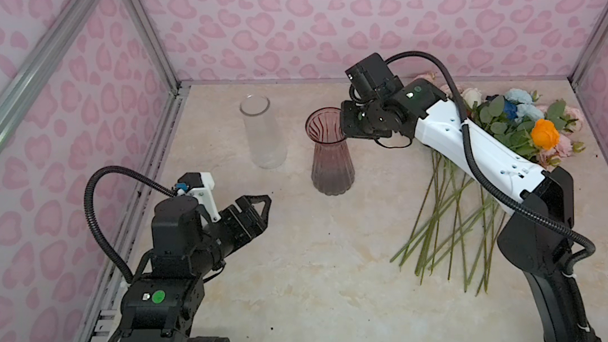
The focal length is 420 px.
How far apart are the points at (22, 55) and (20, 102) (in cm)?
10.6
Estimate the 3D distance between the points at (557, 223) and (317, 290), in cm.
50.0
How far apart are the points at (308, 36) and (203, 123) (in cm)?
37.3
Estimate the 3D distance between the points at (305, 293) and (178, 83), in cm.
73.8
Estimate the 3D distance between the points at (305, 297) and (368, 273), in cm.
13.7
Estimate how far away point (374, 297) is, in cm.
85.3
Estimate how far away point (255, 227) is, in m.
0.673
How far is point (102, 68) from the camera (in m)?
0.956
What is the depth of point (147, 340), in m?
0.484
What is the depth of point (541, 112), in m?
1.055
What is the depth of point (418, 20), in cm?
111.8
